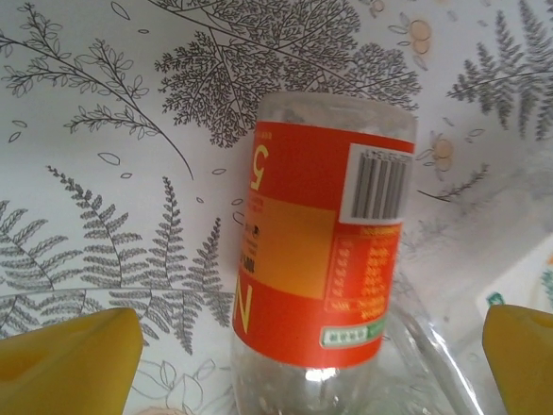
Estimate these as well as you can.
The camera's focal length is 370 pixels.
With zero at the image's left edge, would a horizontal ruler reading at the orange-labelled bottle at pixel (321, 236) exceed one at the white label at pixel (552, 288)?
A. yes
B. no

B

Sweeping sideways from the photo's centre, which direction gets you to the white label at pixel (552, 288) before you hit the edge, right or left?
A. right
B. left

A

